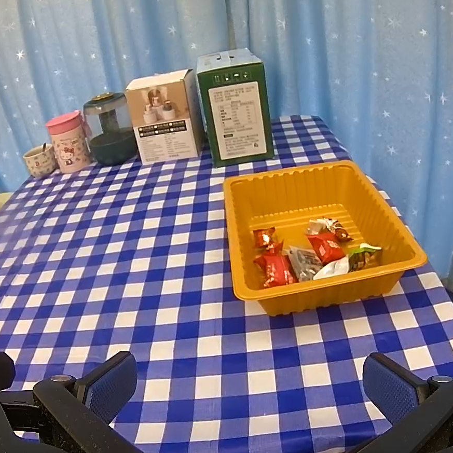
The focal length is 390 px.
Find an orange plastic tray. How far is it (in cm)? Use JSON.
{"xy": [281, 198], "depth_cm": 61.3}
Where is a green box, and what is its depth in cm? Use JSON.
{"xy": [229, 77], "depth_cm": 66.6}
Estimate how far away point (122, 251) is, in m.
0.600
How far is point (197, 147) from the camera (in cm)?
84.8
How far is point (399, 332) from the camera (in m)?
0.410
